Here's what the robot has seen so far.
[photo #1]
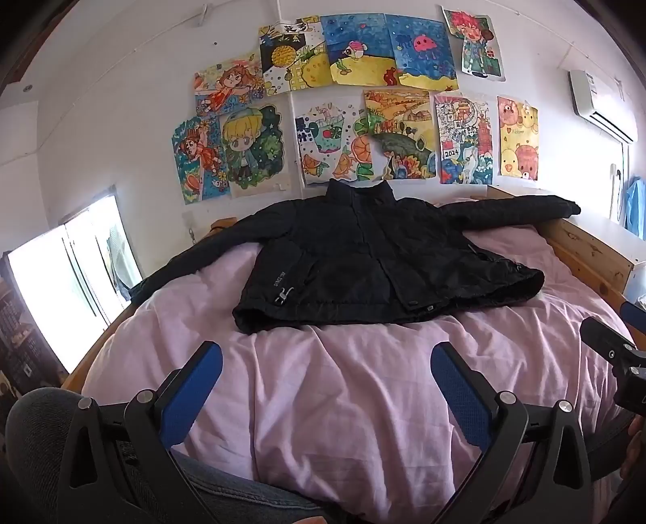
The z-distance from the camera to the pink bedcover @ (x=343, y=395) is 20.3 cm.
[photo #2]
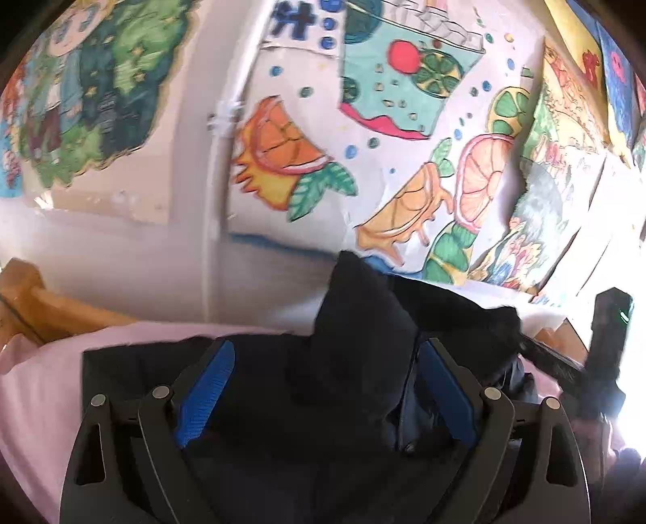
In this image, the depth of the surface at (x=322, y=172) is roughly 16.9 cm.
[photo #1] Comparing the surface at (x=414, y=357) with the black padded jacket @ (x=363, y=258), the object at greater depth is the black padded jacket @ (x=363, y=258).
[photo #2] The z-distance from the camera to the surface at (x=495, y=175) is 18.7 cm.
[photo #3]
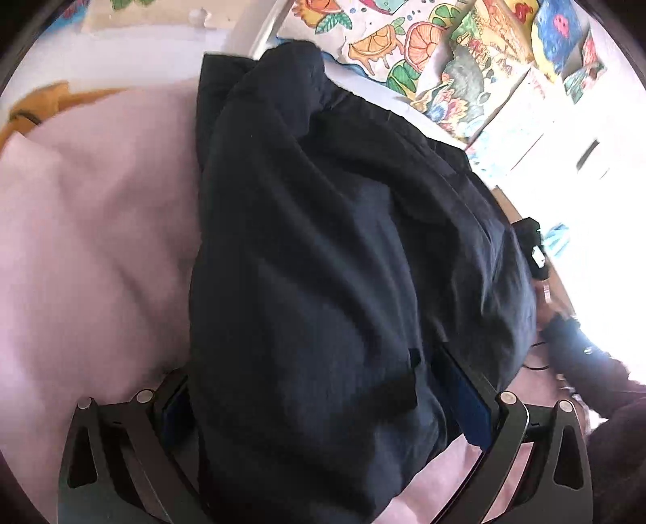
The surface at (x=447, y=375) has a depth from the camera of 9.6 cm.
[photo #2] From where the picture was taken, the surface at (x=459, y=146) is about 16.7 cm away.
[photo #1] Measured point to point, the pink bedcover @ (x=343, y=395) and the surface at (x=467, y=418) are 15.4 cm apart.
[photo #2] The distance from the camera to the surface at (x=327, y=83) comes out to 13.0 cm.
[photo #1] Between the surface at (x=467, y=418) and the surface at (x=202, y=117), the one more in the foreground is the surface at (x=467, y=418).
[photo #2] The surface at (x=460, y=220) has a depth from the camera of 21.4 cm.
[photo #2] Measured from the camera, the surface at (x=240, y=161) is 15.5 cm away.
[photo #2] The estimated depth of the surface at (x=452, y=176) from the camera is 18.4 cm.
